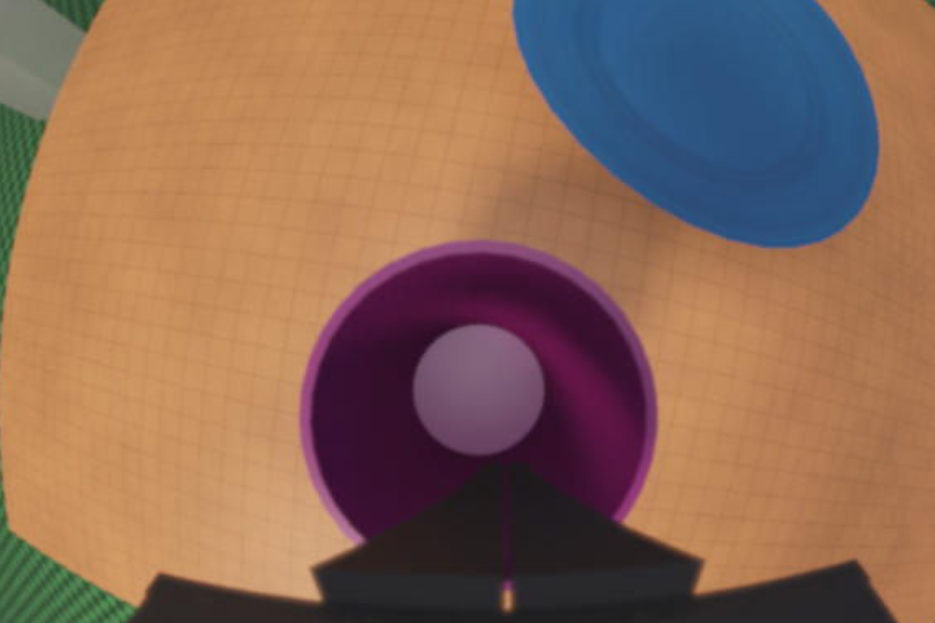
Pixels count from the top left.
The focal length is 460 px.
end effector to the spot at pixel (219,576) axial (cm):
6.1
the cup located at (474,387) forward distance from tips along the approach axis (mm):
95
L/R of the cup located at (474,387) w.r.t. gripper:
left
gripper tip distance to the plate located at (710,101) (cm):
21.7
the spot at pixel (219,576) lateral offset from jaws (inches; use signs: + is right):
-6.0
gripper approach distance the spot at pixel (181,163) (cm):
12.9
